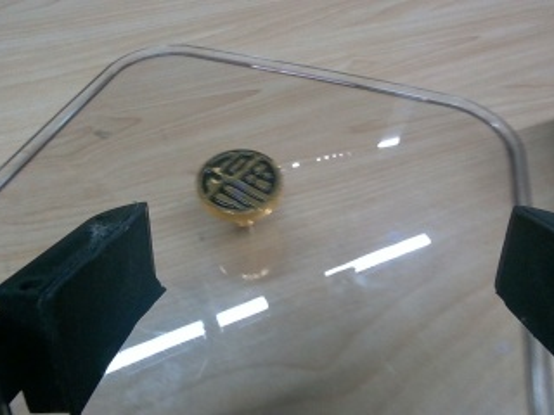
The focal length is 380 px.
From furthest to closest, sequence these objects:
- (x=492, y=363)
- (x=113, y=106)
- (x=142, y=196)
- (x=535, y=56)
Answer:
(x=535, y=56), (x=113, y=106), (x=142, y=196), (x=492, y=363)

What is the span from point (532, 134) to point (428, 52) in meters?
0.093

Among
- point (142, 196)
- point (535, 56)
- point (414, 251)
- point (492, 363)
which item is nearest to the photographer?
point (492, 363)

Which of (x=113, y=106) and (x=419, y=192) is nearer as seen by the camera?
(x=419, y=192)

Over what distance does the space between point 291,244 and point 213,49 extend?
0.168 m

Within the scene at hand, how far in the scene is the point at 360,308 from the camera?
14.8cm

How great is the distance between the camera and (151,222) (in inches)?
6.88

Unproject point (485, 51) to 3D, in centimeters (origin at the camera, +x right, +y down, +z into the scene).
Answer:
(15.0, -11.3, 26.3)

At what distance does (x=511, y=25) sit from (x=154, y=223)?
0.998 ft

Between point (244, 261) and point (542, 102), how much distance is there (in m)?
0.210

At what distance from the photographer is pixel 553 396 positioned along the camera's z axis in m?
0.128

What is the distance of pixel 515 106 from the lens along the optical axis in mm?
224

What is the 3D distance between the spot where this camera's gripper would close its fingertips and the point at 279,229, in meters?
0.060

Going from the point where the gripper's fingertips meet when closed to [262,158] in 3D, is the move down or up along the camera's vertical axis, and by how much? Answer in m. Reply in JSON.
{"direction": "up", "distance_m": 0.027}

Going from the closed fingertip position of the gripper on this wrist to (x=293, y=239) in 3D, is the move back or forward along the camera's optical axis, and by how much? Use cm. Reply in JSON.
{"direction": "forward", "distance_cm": 5.5}

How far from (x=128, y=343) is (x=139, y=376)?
0.043ft

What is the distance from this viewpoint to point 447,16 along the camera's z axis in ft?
0.962

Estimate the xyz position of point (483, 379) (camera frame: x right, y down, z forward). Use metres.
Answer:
(0.075, 0.062, 0.132)

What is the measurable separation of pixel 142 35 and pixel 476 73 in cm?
23.6

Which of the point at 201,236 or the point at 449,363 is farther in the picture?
the point at 201,236

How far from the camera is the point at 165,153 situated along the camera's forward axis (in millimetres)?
201

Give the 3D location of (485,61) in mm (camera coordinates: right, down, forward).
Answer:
(145, -102, 255)

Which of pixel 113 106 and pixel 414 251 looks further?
pixel 113 106

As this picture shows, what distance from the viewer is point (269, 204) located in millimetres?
139

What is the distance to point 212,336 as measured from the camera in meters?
0.143

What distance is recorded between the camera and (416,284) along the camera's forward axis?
6.07 inches

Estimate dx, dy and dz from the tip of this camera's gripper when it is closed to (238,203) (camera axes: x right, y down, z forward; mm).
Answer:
(-28, -9, 25)
